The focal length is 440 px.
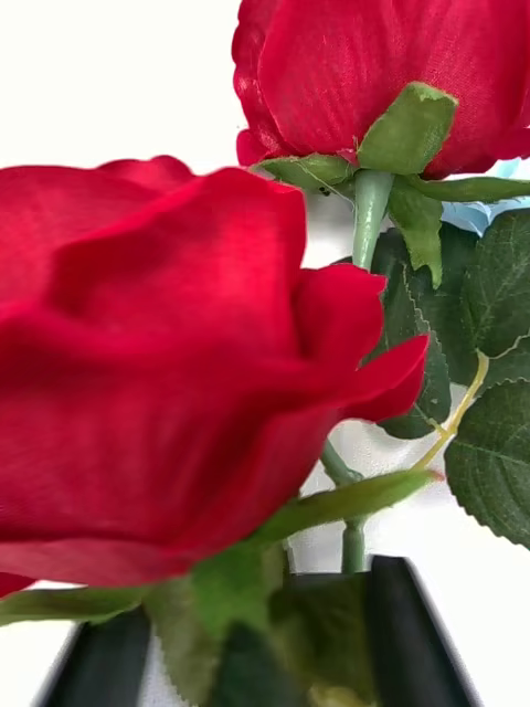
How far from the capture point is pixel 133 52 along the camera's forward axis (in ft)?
0.410

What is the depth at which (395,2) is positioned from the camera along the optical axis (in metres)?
0.078

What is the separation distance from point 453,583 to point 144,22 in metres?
0.199

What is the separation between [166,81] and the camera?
12.7cm

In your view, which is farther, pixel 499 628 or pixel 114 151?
pixel 499 628

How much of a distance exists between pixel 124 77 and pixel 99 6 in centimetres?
2.2

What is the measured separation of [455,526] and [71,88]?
0.176 meters

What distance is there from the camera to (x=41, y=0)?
118mm

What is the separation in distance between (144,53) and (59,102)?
30mm

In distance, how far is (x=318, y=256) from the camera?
0.138 metres

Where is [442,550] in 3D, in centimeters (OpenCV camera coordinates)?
(5.8, 6.4, 13.9)

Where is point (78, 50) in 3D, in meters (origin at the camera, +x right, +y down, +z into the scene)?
(-0.051, -0.085, 0.120)

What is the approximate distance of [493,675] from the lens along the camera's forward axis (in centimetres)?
14.0

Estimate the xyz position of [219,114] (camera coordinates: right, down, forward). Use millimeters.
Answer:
(-13, -74, 132)

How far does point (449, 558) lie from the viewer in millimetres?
140

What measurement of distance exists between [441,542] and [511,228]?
0.324 ft

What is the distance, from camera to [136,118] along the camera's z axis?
12.3 centimetres

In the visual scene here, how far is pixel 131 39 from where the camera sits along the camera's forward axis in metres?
0.125

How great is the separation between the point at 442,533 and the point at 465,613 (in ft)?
0.090
